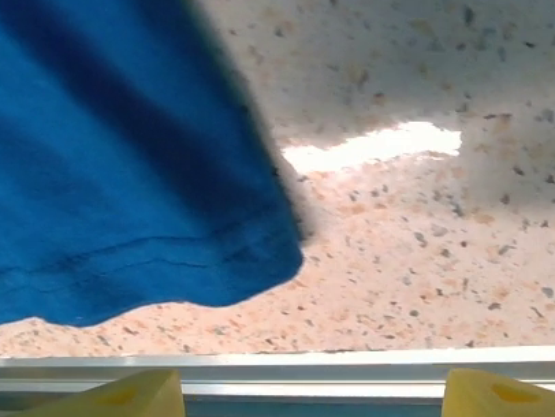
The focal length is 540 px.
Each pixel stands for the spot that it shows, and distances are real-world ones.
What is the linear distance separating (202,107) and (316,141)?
2.7 centimetres

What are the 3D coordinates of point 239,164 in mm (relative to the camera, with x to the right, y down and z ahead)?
(-9, -10, 128)

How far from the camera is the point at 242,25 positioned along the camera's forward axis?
112 mm

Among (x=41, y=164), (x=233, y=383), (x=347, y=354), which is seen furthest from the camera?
(x=233, y=383)

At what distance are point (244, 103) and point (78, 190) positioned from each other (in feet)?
0.17

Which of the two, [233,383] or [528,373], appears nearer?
[528,373]

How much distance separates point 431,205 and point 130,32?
3.03 inches

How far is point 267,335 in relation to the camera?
0.16 m

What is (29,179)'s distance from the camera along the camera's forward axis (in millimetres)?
144

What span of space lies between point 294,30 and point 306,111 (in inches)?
0.70

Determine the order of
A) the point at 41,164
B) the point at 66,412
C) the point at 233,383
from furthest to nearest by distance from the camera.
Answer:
the point at 233,383, the point at 41,164, the point at 66,412

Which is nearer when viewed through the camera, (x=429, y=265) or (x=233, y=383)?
(x=429, y=265)

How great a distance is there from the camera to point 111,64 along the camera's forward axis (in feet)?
0.40

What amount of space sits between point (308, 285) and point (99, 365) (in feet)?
0.32

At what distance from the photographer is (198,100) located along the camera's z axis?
4.82 inches

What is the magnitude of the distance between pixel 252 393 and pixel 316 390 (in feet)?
0.08

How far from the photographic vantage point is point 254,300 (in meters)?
0.15

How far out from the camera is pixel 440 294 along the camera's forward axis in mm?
134

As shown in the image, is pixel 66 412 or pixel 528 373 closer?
pixel 66 412

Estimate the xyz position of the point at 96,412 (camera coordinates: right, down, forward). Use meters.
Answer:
(-0.025, 0.028, 0.076)

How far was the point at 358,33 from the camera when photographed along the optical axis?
106mm

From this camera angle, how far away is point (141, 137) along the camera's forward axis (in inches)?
5.05

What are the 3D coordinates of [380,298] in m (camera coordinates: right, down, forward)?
(0.027, 0.024, 0.141)
